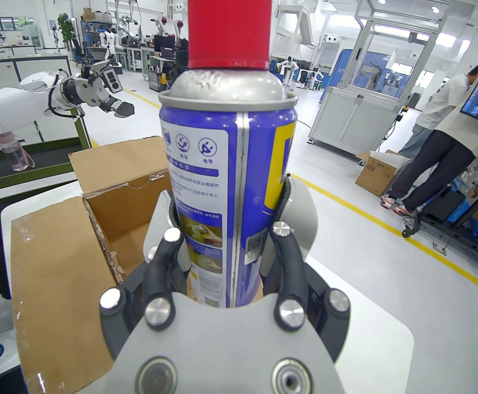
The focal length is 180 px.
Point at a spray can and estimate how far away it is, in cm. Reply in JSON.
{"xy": [229, 179], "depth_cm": 7.5}
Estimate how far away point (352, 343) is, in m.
0.345
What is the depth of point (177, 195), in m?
0.090
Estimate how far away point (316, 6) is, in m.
4.112
